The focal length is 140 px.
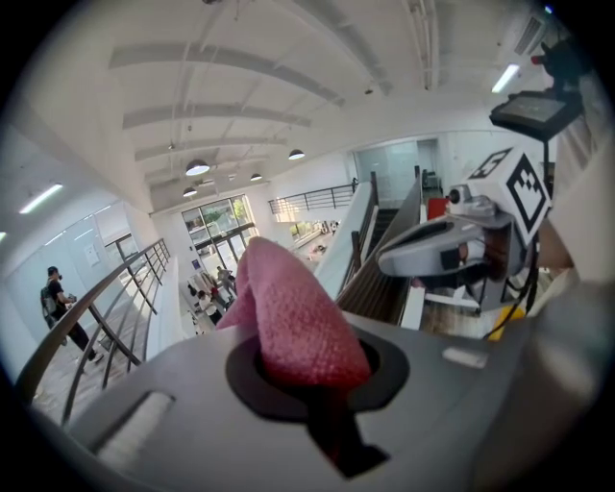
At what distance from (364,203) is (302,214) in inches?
144.99

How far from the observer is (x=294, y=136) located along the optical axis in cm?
518.3

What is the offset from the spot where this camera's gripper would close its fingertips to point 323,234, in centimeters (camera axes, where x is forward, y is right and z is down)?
(855.2, 89.8, -33.6)

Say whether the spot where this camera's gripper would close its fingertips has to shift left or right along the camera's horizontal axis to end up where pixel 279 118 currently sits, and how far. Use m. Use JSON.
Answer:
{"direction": "left", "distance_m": 0.896}

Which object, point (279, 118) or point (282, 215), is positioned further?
point (282, 215)

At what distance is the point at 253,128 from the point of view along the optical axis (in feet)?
12.581

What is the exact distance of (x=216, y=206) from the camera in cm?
640.0

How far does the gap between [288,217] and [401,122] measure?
6320mm

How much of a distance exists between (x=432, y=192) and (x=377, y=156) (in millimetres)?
2663

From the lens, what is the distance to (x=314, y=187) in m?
5.984

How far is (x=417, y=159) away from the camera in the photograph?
431.3cm

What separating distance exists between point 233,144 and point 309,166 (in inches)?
120.45

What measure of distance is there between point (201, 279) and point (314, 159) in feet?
23.409

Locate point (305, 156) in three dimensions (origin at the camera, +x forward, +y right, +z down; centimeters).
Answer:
(533.8, -13.0, -335.6)

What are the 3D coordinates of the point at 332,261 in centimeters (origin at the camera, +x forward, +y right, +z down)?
(293.0, 50.8, 46.0)

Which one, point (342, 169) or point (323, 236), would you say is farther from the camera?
point (323, 236)

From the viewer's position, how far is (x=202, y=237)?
592.3 centimetres

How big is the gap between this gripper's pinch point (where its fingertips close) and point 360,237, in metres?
3.705

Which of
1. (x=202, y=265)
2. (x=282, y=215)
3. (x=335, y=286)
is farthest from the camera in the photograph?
(x=282, y=215)

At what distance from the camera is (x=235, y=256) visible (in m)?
7.295

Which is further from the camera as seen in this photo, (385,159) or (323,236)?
(323,236)

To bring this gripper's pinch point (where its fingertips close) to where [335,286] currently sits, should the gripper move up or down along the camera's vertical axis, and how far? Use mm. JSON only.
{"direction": "down", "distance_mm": 963}

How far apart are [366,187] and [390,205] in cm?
242.6

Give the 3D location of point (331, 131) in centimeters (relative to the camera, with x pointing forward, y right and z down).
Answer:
(428.5, 78.4, -375.4)

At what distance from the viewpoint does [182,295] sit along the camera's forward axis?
4954mm

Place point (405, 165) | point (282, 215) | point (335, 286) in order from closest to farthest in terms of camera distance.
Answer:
point (335, 286) < point (405, 165) < point (282, 215)

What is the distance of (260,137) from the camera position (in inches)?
183.18
